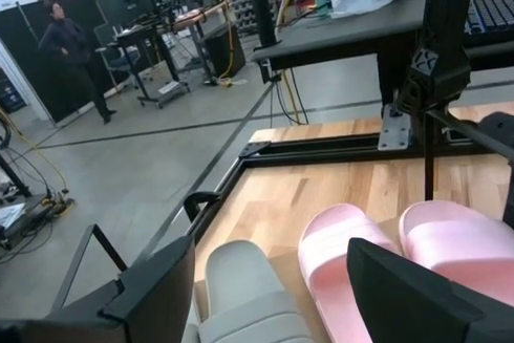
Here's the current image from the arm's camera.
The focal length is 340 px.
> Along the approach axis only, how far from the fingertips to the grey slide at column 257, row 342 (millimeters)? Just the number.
138
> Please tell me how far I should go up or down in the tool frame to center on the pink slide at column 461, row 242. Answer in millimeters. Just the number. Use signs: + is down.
94
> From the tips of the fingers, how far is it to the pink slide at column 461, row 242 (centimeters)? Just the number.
27.9
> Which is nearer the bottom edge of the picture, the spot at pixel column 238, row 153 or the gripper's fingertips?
the gripper's fingertips
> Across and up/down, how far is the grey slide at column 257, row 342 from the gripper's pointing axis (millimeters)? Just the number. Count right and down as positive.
[4, 170]
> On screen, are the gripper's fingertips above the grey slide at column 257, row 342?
yes
